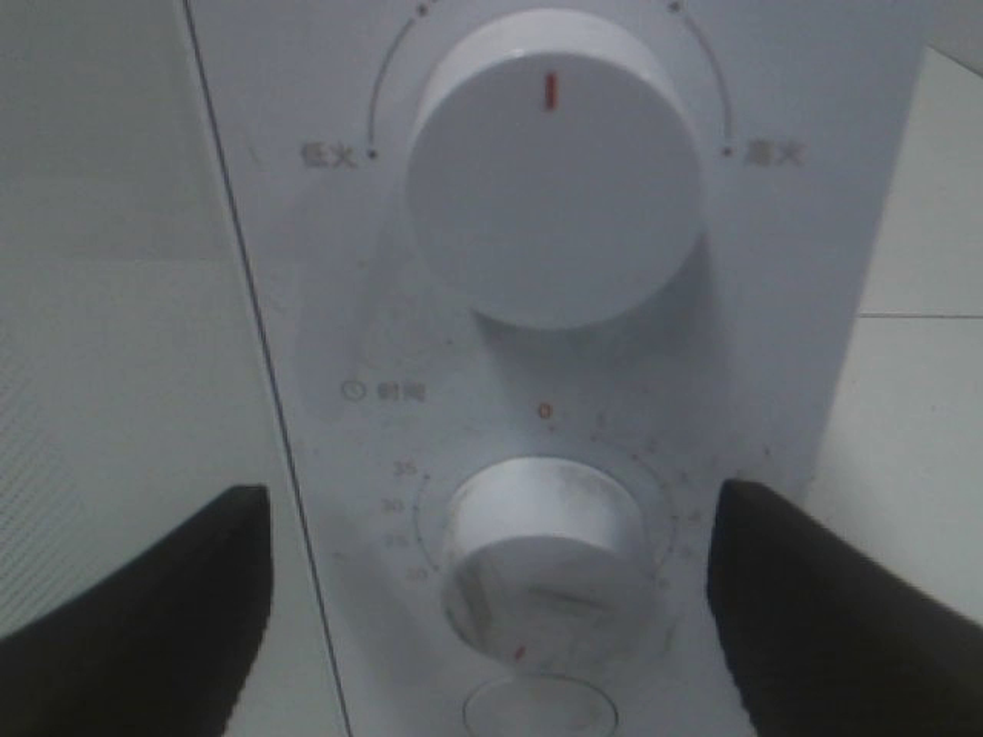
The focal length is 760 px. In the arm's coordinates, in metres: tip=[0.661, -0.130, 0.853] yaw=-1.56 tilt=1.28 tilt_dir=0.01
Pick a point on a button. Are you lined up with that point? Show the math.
Button: pixel (541, 714)
Where the gripper would land if it went straight down: (490, 579)
Error right in the picture ≈ 0.013 m
Error up in the picture ≈ 0.013 m (measured parallel to the ground, though from here the point appears below the landing spot)
Picture right, in the arm's axes = (cos(yaw), sin(yaw)) = (cos(-1.56), sin(-1.56)) = (0.011, -1.000)
Picture up, in the arm's axes = (-sin(yaw), cos(yaw)) = (1.000, 0.011)
Move = error right * picture right + error up * picture up = 0.013 * (0.011, -1.000) + 0.013 * (1.000, 0.011) = (0.013, -0.013) m
New position = tip + move = (0.661, -0.130) + (0.013, -0.013) = (0.674, -0.143) m
Length of the move = sqrt(0.013^2 + (-0.013)^2) = 0.018 m
Lined up (within 0.02 m)? 0.018 < 0.02, so yes
